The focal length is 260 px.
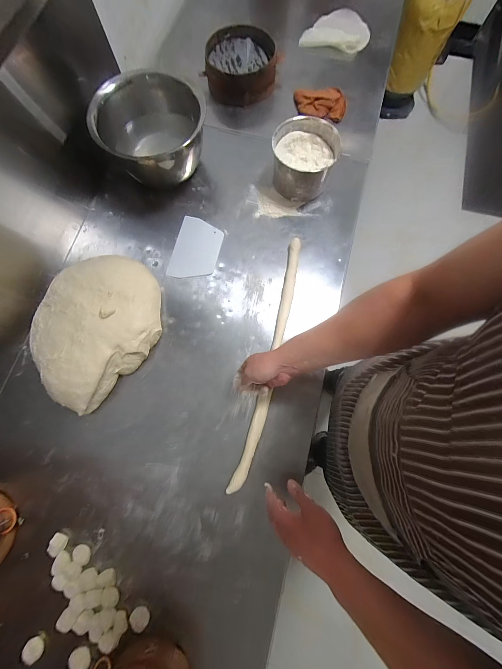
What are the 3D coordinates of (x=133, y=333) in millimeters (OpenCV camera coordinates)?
(-271, -3, 589)

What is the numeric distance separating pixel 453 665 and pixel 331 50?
154.3 cm

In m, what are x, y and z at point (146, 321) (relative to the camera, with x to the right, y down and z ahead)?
(-0.246, -0.030, 0.606)

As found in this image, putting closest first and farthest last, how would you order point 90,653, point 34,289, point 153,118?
1. point 90,653
2. point 34,289
3. point 153,118

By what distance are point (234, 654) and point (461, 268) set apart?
80.5cm

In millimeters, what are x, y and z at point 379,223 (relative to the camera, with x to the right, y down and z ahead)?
(911, -788, 1818)

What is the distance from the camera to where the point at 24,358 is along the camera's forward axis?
0.653m

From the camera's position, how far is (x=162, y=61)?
2.783ft

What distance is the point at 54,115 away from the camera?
0.707 meters

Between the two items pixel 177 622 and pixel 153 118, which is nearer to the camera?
pixel 177 622

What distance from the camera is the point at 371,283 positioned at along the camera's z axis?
1882 mm

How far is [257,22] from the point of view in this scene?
105.0 cm

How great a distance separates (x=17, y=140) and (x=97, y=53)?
316 mm

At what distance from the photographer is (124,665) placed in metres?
0.461

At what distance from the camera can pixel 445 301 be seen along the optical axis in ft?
0.996

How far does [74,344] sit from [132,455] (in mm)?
284

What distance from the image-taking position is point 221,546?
1.780 ft

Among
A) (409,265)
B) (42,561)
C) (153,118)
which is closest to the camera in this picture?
(42,561)

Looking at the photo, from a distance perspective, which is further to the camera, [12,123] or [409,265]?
[409,265]

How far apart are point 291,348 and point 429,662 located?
0.385 meters

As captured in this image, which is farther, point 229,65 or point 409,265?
point 409,265

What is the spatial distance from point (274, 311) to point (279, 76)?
3.036 ft

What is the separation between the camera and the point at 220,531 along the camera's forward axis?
1.800ft
